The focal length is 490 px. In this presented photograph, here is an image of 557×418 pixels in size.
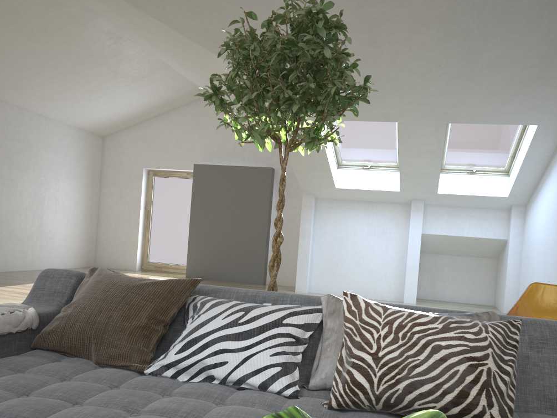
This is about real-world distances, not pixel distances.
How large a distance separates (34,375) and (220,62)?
5.07 m

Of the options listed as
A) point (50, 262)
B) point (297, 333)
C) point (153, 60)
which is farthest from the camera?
point (50, 262)

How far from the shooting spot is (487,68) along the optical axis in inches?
202

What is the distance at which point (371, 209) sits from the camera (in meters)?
8.33

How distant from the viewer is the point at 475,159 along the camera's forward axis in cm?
731

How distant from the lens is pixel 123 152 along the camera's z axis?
35.2 feet

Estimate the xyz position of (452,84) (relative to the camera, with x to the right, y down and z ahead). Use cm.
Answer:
(192, -137, 544)

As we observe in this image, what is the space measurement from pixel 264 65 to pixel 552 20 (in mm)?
3564

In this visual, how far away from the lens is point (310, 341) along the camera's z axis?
1.77m

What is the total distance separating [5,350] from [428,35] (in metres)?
4.54

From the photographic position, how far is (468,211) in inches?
310

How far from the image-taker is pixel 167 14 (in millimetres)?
5370

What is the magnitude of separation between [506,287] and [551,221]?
1824mm

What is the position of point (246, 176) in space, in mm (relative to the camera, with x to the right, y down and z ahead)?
(-603, -607, 9579)

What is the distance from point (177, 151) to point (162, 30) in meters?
4.61

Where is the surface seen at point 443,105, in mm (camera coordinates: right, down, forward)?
(1938, -1216, 5778)

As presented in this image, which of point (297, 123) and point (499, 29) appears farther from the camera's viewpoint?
point (499, 29)

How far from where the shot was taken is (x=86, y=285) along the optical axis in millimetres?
1979

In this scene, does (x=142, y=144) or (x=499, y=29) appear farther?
(x=142, y=144)

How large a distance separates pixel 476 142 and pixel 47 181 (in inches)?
294

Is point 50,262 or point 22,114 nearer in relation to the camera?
point 22,114

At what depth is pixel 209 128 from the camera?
1023cm

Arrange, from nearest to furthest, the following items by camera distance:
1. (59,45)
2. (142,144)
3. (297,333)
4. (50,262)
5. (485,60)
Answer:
(297,333)
(485,60)
(59,45)
(50,262)
(142,144)
